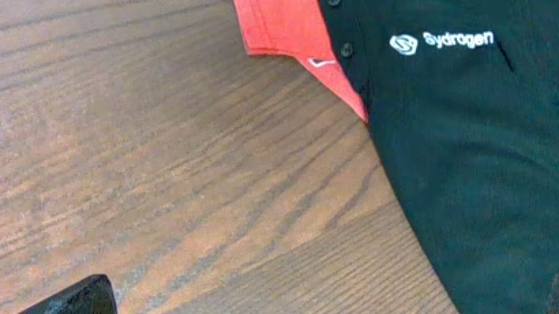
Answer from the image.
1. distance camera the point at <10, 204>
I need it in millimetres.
315 millimetres
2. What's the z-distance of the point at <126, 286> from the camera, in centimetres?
30 centimetres
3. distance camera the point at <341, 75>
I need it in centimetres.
34 centimetres
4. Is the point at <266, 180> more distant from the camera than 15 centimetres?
yes
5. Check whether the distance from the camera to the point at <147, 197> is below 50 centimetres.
yes
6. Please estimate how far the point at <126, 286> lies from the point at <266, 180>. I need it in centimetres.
12 centimetres
